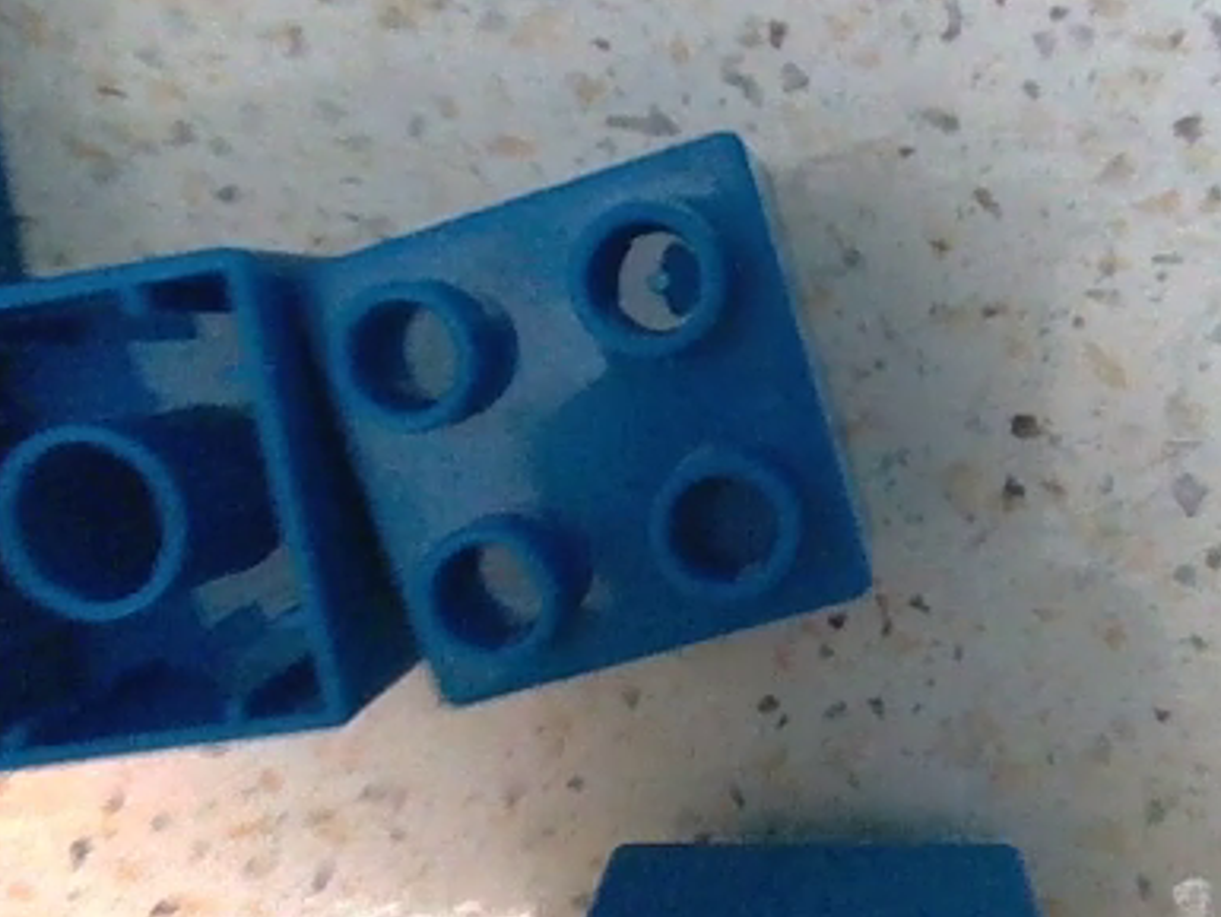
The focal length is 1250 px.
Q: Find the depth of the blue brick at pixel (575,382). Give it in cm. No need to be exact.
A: 8 centimeters.
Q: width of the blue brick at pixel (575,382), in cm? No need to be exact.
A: 3 centimeters.
